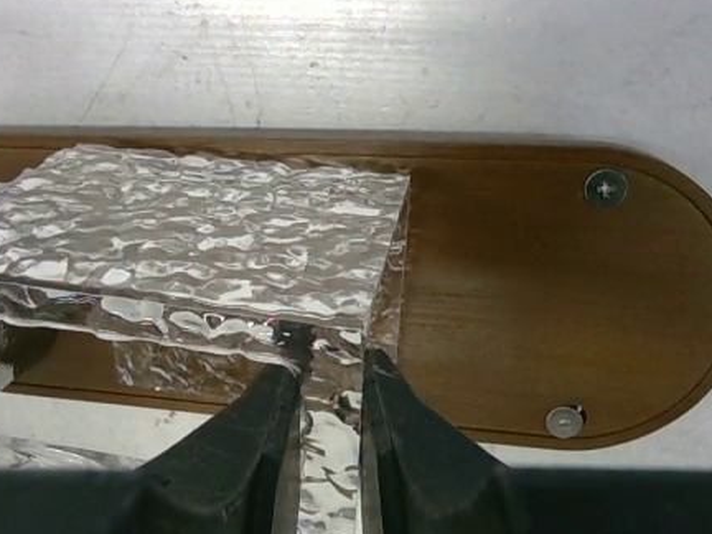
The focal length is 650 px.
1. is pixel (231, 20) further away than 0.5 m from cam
No.
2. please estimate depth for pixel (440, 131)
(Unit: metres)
0.21 m.
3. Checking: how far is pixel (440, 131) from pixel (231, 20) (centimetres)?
8 cm.
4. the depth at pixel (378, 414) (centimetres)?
10 cm.
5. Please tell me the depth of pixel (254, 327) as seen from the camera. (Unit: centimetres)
12 cm.
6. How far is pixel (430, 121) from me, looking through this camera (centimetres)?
21 cm.
